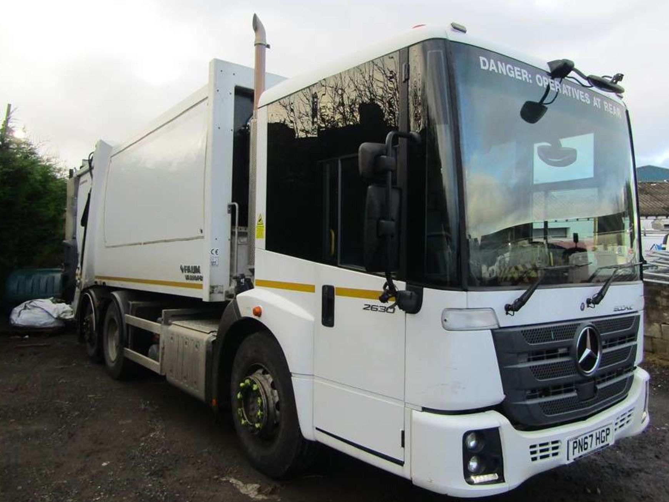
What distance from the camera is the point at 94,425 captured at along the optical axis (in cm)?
502

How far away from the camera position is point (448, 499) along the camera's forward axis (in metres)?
3.41

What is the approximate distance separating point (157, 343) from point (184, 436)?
4.73 ft

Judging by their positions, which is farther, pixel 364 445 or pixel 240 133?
pixel 240 133

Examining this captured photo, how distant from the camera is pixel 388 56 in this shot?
9.33ft

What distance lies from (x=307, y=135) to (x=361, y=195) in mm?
704

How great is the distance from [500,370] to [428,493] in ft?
4.83

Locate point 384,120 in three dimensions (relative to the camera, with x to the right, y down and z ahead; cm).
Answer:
(28, -73, 283)

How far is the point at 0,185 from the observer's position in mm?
10738

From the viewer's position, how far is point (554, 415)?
2702mm

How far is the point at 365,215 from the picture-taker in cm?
255

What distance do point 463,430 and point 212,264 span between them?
8.95 feet

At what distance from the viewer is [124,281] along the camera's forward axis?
6.67m

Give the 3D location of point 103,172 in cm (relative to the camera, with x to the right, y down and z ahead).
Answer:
(-342, -117, 760)

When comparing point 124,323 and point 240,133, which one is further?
point 124,323

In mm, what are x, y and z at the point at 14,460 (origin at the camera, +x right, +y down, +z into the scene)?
(-2585, 1689, 4172)

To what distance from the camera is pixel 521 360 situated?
260 centimetres

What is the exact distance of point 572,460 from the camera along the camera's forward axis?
271 cm

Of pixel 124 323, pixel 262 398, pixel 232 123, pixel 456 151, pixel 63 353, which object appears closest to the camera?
pixel 456 151

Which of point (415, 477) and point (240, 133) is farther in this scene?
point (240, 133)

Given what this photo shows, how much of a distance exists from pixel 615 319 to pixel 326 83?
2.35 meters

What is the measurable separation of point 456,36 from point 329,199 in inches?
47.1

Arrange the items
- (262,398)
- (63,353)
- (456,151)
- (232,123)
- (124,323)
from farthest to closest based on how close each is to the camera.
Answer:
(63,353) > (124,323) > (232,123) > (262,398) > (456,151)
